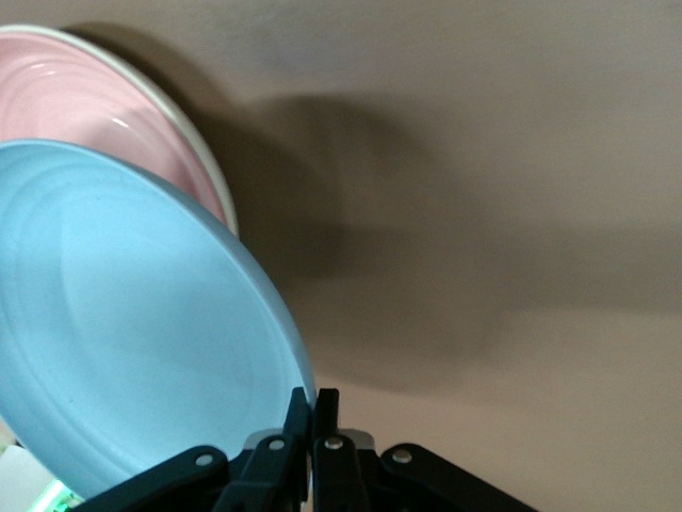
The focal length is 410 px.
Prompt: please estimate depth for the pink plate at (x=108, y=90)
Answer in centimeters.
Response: 21.3 cm or so.

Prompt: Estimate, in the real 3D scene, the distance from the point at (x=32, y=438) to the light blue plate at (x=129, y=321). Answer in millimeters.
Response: Close to 85 mm.

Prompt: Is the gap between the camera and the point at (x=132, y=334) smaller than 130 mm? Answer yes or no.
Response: no

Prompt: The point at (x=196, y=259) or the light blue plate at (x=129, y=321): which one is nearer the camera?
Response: The point at (x=196, y=259), it seems.

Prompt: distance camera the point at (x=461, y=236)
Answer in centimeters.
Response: Maybe 21.0 cm.

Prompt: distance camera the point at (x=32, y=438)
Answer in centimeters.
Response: 20.9 cm, roughly.

